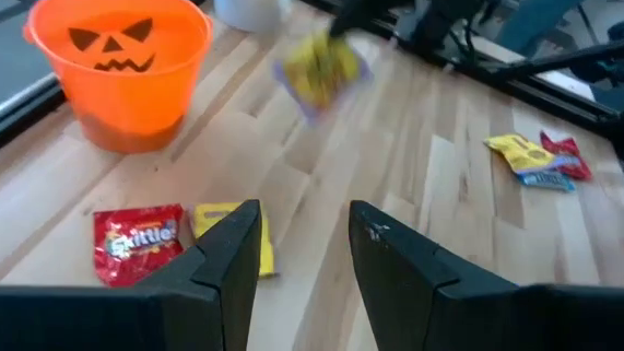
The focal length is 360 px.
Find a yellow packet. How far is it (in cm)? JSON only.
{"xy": [528, 159], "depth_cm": 49.5}
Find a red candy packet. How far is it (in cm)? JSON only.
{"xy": [137, 242], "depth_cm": 29.7}
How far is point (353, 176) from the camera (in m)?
0.417
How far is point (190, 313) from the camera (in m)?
0.042
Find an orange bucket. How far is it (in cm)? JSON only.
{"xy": [119, 33], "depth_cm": 37.9}
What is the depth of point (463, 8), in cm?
23.7
